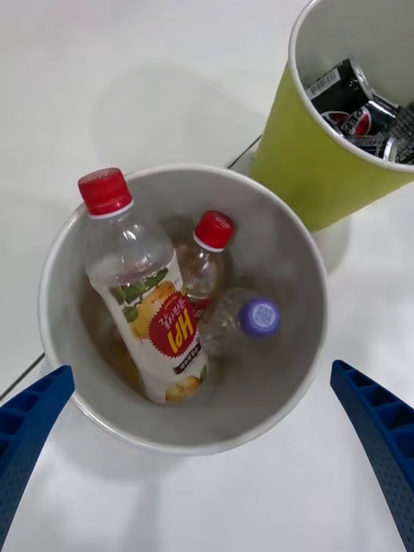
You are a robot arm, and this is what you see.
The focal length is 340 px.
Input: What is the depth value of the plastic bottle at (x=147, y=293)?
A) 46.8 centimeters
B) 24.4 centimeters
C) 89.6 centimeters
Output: B
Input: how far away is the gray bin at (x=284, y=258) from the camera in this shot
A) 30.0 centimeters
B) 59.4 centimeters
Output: A
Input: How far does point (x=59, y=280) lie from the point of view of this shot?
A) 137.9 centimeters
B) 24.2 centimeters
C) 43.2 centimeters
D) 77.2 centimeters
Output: B
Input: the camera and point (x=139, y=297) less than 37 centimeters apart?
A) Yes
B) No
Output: A
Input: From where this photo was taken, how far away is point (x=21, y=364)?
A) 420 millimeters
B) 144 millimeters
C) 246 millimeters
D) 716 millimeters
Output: A
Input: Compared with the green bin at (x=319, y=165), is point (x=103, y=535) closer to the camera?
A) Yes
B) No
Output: B
